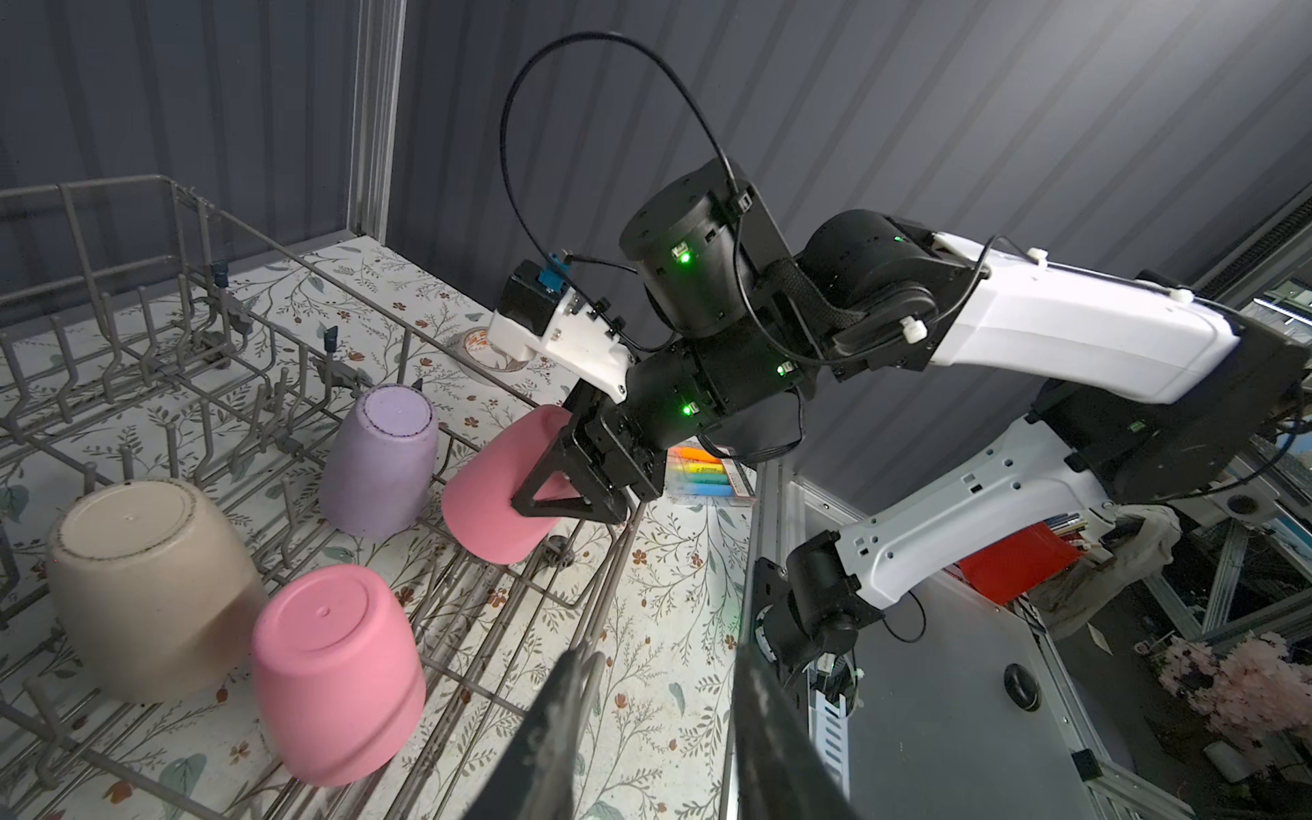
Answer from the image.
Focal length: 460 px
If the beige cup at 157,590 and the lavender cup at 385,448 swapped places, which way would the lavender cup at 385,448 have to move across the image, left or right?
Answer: Left
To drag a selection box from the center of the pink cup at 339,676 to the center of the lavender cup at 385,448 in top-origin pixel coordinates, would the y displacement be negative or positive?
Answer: Negative
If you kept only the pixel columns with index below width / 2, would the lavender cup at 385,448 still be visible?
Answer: Yes
